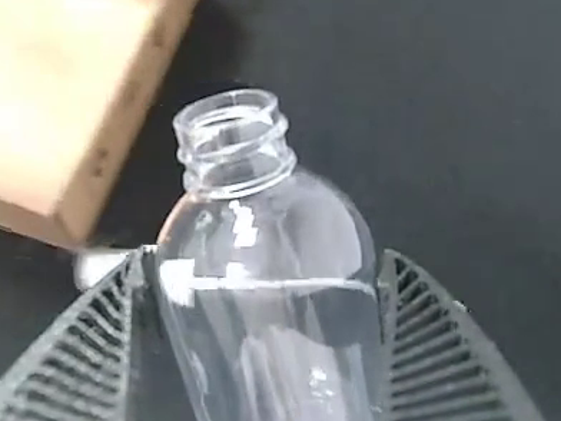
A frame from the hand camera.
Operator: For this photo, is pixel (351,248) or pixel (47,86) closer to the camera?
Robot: I'd say pixel (351,248).
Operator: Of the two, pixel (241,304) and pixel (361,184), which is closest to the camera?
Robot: Looks like pixel (241,304).
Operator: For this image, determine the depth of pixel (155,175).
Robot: Approximately 0.279 meters.
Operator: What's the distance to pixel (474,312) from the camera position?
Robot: Maybe 0.272 meters.
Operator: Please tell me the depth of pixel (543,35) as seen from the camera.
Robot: It's 0.322 meters away.
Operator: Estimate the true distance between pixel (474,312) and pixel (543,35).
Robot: About 0.148 meters apart.
